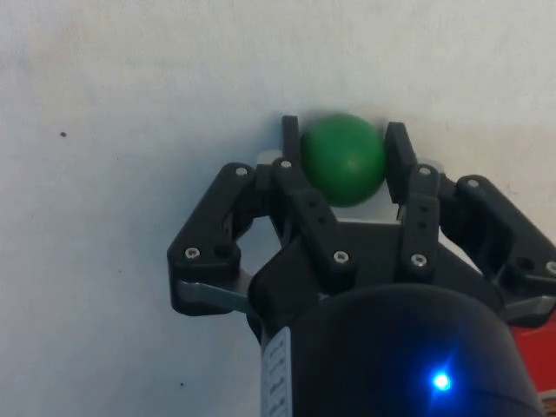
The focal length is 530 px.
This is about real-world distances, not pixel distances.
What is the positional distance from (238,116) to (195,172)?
0.04m

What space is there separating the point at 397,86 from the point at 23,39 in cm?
17.3

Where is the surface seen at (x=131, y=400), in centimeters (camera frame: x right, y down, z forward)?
(-10.2, 12.5, 36.5)

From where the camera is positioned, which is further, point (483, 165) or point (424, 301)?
point (483, 165)

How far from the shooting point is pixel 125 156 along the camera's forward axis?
0.27m

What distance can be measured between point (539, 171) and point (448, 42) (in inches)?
3.47

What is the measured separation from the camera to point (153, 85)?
251 millimetres

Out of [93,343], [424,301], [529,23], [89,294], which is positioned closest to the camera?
[424,301]

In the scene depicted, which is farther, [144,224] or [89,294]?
[89,294]

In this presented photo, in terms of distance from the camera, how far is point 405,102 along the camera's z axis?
0.26m

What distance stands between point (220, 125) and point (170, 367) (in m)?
0.17

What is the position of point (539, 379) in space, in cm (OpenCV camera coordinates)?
(13.9, 8.7, 28.7)

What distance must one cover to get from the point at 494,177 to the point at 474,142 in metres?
0.03

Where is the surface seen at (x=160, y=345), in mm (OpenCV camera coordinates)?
(-76, 81, 338)

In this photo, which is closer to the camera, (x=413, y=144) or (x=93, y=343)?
(x=413, y=144)

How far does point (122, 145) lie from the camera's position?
0.27 meters

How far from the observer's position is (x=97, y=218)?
0.29 meters

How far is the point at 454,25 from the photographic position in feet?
0.79

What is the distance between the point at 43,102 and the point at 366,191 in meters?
0.16

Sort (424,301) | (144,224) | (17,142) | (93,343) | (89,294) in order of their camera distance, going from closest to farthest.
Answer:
(424,301) < (17,142) < (144,224) < (89,294) < (93,343)

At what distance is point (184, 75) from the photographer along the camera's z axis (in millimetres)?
249

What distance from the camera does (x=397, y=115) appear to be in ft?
0.85

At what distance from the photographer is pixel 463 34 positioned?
0.24 m
